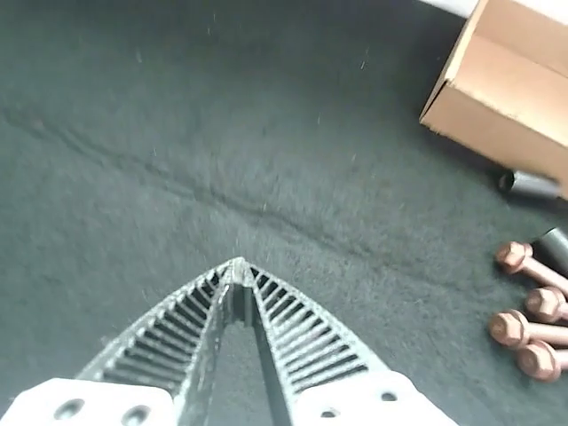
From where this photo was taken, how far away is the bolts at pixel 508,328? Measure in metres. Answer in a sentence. Looking through the camera, the bolts at pixel 508,328 is about 0.220 metres away.
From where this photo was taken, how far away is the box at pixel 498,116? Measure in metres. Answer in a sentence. Looking through the camera, the box at pixel 498,116 is about 0.272 metres away.
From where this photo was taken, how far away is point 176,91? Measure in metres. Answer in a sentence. Looking through the camera, point 176,91 is about 0.270 metres away.
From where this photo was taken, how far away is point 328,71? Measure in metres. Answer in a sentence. Looking through the camera, point 328,71 is about 0.316 metres away.
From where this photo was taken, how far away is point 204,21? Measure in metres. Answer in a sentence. Looking through the camera, point 204,21 is about 0.312 metres away.
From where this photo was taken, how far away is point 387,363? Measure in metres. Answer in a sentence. Looking through the camera, point 387,363 is about 0.208 metres away.
